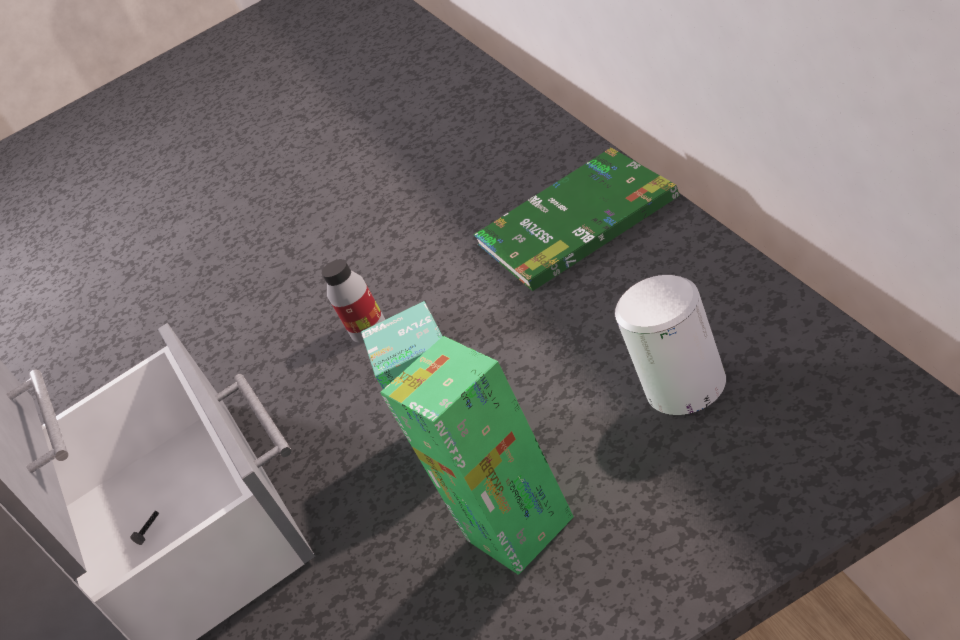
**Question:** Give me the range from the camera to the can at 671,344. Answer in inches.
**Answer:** It's roughly 37.5 inches from the lens.

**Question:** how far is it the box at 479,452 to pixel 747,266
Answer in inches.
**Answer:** About 16.0 inches.

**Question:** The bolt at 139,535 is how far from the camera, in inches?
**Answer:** The bolt at 139,535 sits about 44.6 inches away.

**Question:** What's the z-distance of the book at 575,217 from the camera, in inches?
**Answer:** 50.5 inches.

